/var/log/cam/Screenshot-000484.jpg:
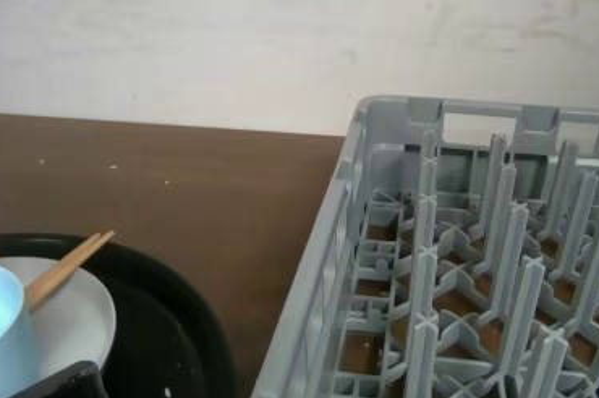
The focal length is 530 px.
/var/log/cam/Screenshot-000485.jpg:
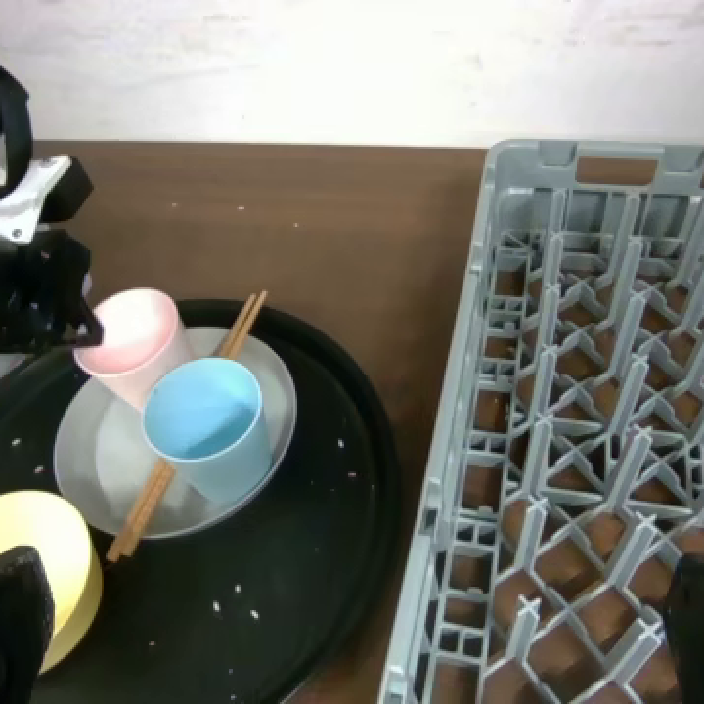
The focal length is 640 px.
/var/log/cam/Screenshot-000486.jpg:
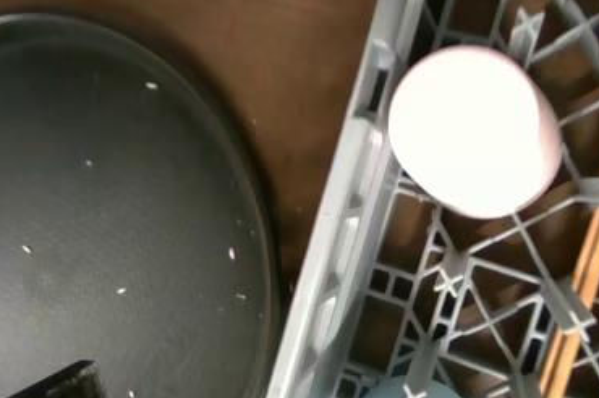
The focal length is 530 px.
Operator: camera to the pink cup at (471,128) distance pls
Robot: 0.197 m
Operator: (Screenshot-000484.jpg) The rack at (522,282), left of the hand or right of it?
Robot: right
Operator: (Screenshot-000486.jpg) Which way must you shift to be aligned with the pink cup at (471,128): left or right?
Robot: right
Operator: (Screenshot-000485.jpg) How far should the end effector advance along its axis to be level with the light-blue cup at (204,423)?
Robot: 0.305 m
